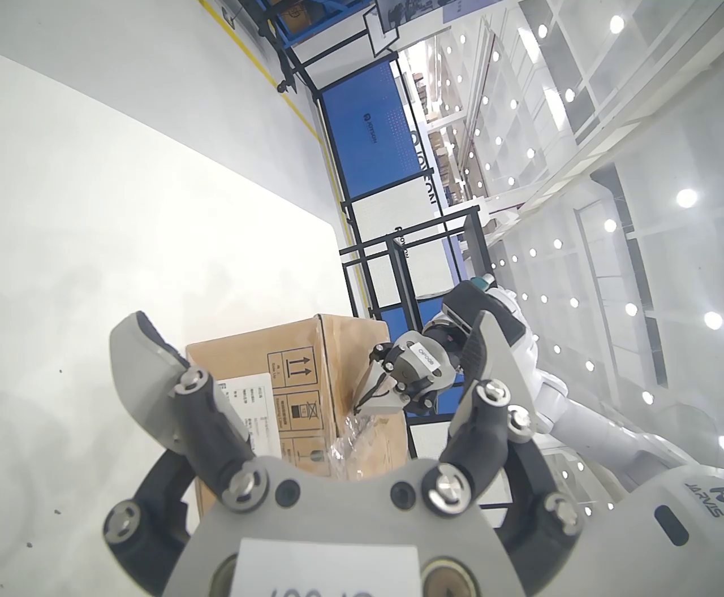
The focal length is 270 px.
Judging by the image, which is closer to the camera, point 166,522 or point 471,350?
point 166,522

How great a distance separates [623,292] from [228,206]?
6.203 meters

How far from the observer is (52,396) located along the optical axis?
6.70 inches

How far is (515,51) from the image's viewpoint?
13.362 feet

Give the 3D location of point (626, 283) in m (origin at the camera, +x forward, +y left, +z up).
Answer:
(4.251, -4.710, 0.332)

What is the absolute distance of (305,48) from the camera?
2.705 meters

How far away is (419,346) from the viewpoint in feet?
0.985

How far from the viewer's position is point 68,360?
0.185 meters

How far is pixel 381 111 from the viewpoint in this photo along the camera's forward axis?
122.88 inches

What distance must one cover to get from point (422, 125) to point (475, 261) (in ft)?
9.226

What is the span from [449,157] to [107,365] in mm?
6219

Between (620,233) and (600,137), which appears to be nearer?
(600,137)

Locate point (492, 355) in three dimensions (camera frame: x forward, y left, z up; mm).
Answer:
(95, -52, -19)

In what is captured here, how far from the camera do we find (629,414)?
408.5cm

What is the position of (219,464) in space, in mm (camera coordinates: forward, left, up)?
(66, 32, -40)

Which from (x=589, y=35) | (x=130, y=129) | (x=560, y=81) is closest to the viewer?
(x=130, y=129)

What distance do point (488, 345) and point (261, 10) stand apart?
3061mm

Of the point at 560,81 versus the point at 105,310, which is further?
the point at 560,81

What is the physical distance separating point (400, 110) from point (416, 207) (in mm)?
1150

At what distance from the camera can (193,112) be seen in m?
1.315

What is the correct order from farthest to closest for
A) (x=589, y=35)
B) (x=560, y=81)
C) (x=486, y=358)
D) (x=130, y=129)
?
1. (x=560, y=81)
2. (x=589, y=35)
3. (x=130, y=129)
4. (x=486, y=358)

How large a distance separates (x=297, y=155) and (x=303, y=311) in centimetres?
243.9

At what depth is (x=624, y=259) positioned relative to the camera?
4.236 meters
